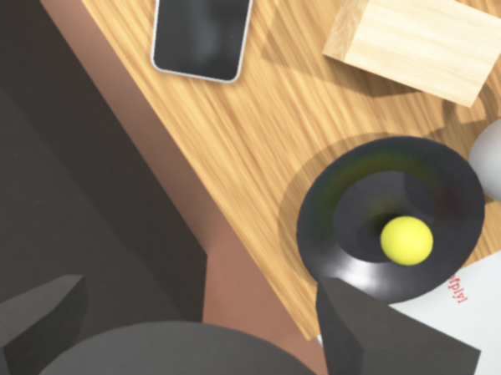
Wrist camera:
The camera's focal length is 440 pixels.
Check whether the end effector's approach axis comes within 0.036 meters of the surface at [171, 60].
no
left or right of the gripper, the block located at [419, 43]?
right
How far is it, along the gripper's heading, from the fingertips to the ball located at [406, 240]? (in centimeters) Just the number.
20.9
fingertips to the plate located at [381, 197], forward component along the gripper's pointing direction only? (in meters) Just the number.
0.249
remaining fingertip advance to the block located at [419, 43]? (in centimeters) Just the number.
18.3
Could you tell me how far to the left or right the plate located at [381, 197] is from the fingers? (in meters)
0.144 to the right
